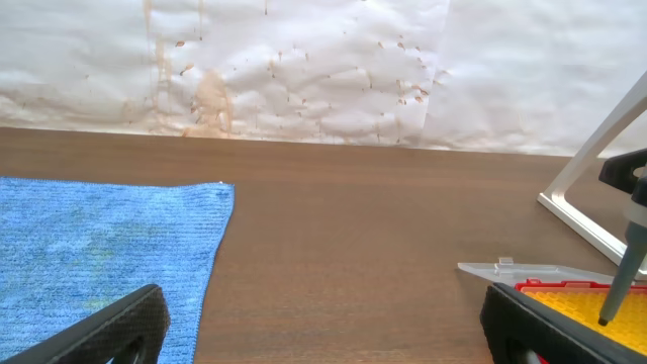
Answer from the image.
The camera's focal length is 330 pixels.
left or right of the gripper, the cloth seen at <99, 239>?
Left.
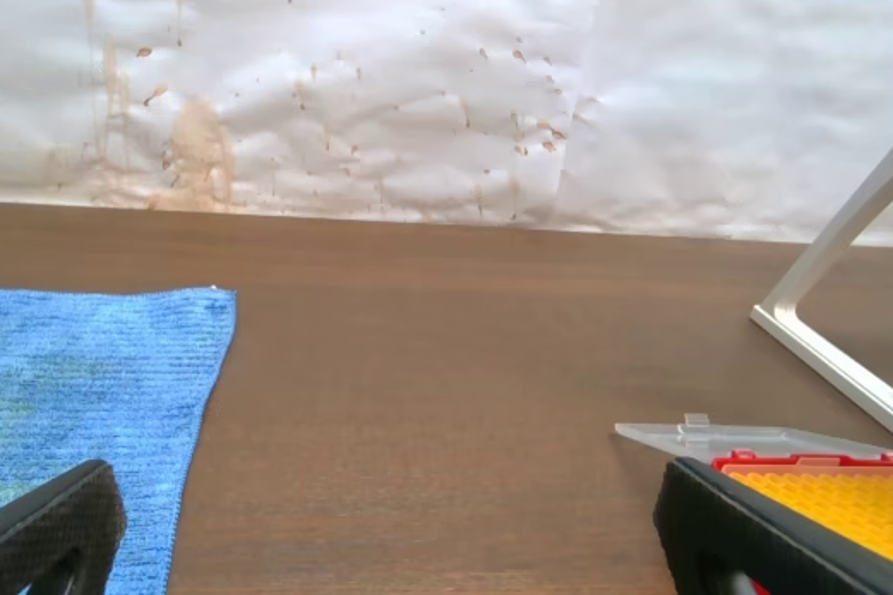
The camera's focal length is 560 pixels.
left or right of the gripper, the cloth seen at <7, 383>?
Left.
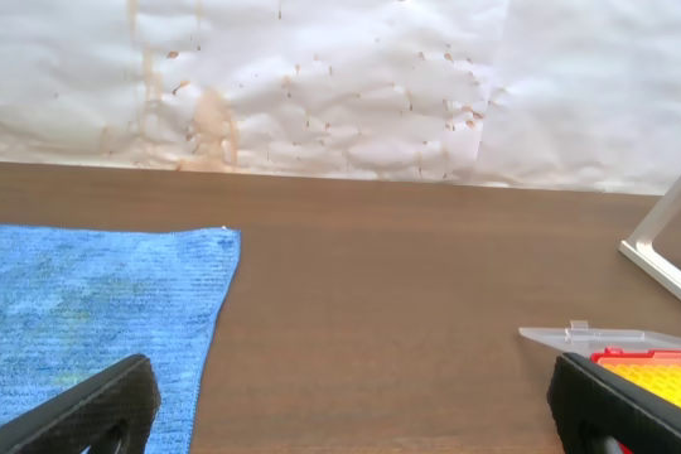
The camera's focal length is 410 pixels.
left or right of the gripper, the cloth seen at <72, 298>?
Left.
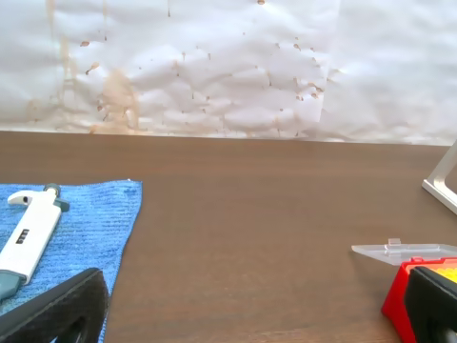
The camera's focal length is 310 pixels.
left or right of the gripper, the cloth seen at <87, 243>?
Left.
